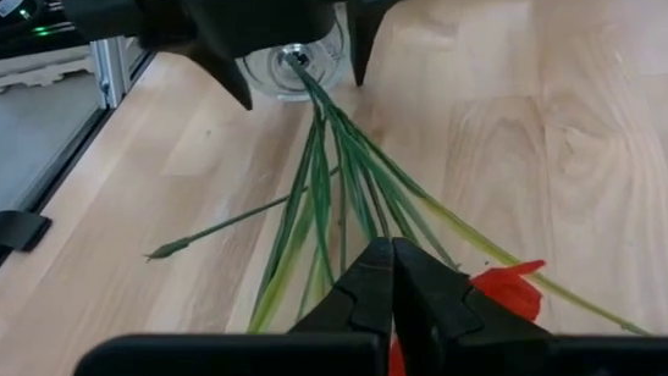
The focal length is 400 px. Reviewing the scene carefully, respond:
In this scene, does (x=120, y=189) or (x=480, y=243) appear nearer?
(x=480, y=243)

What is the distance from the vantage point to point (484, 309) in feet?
0.211

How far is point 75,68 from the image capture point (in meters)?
2.332

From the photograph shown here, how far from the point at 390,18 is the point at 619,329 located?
243 mm

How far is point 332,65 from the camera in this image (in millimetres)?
244

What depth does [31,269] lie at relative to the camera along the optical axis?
0.832ft

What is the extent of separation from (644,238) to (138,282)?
0.239 meters

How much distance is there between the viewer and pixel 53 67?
2.345 metres

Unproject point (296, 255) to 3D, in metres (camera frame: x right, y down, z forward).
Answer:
(-0.018, 0.033, 0.195)

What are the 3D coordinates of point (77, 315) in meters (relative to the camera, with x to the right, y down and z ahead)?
(-0.139, 0.069, 0.218)

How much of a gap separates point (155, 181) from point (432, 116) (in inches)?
7.21

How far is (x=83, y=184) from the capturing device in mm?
289

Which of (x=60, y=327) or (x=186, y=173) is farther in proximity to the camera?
(x=186, y=173)

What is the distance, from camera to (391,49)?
269 millimetres

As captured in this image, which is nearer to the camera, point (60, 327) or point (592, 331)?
point (592, 331)

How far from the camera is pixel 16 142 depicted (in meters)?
2.128

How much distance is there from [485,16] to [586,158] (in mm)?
130

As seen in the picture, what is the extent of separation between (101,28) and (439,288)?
0.183 metres

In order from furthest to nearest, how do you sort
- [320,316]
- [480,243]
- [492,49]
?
1. [492,49]
2. [480,243]
3. [320,316]

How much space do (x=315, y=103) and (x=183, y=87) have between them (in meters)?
0.136

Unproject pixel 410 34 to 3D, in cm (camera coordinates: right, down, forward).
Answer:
(5.4, -10.6, 27.1)

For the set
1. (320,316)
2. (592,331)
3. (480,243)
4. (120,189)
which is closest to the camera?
(320,316)

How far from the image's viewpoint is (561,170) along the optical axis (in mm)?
176
